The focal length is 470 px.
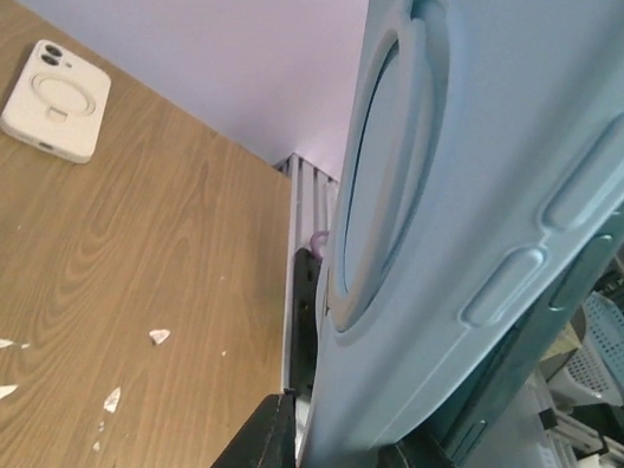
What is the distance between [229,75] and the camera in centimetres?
64.2

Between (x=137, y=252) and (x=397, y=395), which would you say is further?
(x=137, y=252)

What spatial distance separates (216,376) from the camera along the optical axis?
0.39m

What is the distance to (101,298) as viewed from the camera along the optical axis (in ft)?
1.20

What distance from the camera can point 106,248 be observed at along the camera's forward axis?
0.40 metres

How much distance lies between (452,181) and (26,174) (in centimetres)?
41.9

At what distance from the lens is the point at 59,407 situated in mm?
297

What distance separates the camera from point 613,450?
2.415 ft

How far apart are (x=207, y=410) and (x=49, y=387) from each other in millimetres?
115

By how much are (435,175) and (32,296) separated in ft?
1.14

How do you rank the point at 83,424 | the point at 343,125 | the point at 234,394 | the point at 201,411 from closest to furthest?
1. the point at 83,424
2. the point at 201,411
3. the point at 234,394
4. the point at 343,125

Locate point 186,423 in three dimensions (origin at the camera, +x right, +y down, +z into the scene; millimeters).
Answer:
(-94, 143, 344)

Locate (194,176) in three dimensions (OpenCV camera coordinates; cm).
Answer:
(-13.3, -6.5, 53.7)

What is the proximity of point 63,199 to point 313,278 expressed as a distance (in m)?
0.27

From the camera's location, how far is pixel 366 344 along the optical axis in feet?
0.25

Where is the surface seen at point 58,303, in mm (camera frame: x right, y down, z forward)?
(-184, 51, 340)

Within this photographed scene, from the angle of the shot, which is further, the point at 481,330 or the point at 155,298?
the point at 155,298

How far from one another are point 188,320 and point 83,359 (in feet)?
0.32

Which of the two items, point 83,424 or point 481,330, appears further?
point 83,424

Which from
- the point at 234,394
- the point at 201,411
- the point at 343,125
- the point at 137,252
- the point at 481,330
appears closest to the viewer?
the point at 481,330

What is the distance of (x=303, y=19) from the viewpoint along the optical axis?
59.8 centimetres

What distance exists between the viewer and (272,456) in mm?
71

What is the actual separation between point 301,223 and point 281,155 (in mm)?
157
